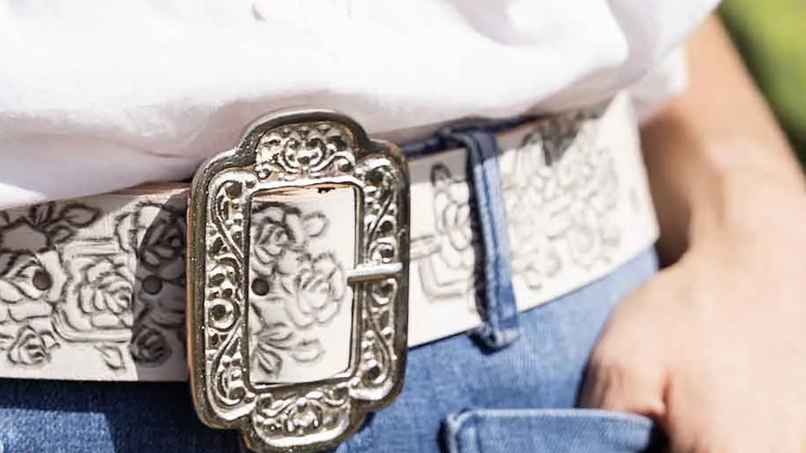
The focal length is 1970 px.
the spot at pixel (360, 46) depth estimate ... 47.1 centimetres
the ornate silver belt buckle camera range ... 46.8 centimetres
farther object (the spot at pixel (6, 199) | the spot at pixel (554, 245)) ... the spot at pixel (554, 245)
